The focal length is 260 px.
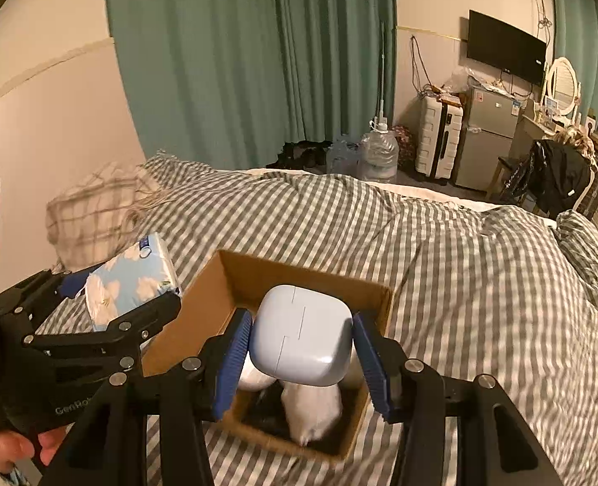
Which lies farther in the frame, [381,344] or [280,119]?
[280,119]

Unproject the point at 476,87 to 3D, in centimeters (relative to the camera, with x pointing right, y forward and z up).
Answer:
(118.3, 118.8, 105.9)

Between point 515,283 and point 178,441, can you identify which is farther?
point 515,283

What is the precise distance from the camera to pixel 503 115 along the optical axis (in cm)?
120.3

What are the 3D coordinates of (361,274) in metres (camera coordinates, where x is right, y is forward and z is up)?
(0.095, 0.379, -0.047)

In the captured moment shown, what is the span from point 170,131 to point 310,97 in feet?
4.877

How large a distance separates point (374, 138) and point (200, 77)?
109.0 cm

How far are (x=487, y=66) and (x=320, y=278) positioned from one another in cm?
223.6

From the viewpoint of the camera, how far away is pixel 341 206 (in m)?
0.480

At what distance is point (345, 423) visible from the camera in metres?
0.202

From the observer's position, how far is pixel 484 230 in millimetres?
355

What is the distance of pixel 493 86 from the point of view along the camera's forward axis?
46.89 inches

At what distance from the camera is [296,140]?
7.452ft

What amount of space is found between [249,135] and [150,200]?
132.1cm

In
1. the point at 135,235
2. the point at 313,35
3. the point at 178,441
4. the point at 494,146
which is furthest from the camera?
the point at 313,35

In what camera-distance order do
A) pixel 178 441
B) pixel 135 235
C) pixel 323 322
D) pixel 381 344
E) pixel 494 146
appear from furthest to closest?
pixel 494 146, pixel 135 235, pixel 323 322, pixel 381 344, pixel 178 441

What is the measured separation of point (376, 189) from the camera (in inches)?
21.13

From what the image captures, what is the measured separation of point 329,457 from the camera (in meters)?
0.148

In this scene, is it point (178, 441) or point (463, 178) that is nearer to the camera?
point (178, 441)

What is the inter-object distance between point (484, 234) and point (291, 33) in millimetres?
2168

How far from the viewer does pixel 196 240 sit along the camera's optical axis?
39.3 centimetres

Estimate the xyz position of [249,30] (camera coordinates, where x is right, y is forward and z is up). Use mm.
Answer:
(-334, 1251, 1408)

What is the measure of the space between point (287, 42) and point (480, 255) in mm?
2179
